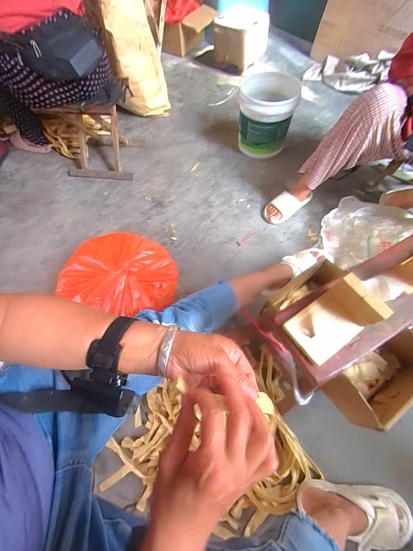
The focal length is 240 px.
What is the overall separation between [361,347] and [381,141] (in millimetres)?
759

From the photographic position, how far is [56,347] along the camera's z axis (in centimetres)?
26.7

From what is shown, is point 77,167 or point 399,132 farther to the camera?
point 77,167

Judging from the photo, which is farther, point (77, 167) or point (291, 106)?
point (77, 167)

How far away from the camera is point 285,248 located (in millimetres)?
979

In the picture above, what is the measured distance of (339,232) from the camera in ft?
3.063

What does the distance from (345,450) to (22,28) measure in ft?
5.104

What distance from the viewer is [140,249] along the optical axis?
837mm

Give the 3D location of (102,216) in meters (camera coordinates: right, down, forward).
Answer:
(-0.472, -0.269, 1.097)

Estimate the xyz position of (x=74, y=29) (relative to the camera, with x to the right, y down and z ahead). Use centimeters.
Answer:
(-44.4, -82.5, 80.9)

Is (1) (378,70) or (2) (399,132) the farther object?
(1) (378,70)

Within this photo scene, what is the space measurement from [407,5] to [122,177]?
194.9 centimetres

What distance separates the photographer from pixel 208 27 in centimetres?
179.4

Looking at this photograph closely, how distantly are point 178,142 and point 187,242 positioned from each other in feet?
2.233

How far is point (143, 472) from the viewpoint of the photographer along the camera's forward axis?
0.626 meters

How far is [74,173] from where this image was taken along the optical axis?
1220mm

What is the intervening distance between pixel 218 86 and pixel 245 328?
5.721ft

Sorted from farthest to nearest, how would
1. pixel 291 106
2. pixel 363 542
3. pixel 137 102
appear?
pixel 137 102 > pixel 291 106 > pixel 363 542

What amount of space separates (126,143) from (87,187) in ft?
1.082

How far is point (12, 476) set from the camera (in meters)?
0.267

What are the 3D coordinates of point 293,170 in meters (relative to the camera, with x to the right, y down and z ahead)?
(0.419, -0.508, 1.167)

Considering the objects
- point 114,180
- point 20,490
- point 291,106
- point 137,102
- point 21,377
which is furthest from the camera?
point 137,102

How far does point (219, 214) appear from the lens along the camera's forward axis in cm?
107.3
